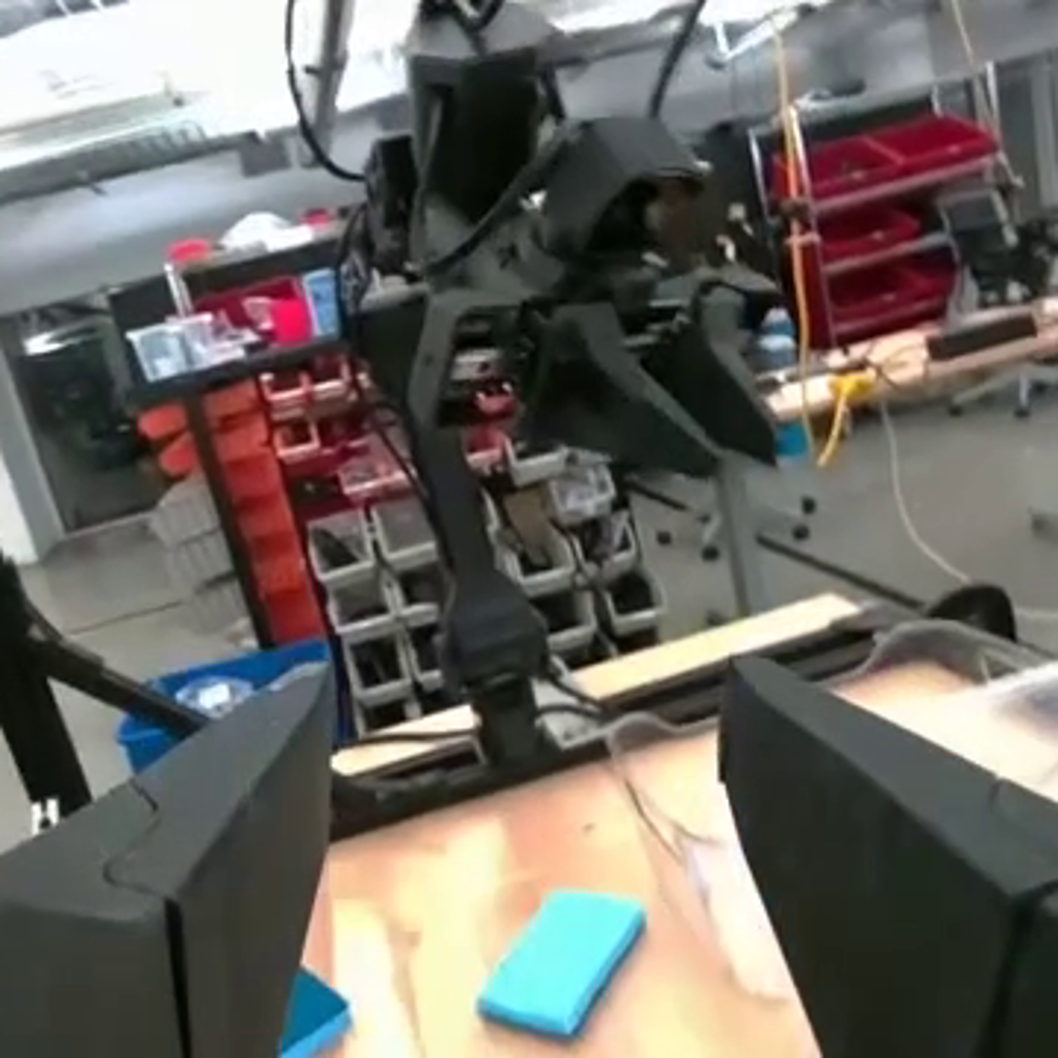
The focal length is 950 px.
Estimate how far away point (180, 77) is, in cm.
451.4
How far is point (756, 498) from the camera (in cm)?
386.2
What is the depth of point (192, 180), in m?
5.118
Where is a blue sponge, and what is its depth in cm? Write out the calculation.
Location: (571, 950)
Endpoints: (520, 934), (605, 988)
Apparent size = √((605 - 520)² + (988 - 934)²) = 101 px
Physical size ≈ 6.3 cm
Distance = focal length · physical size / apparent size = 950 · 6.3 / 101 = 59.3 cm
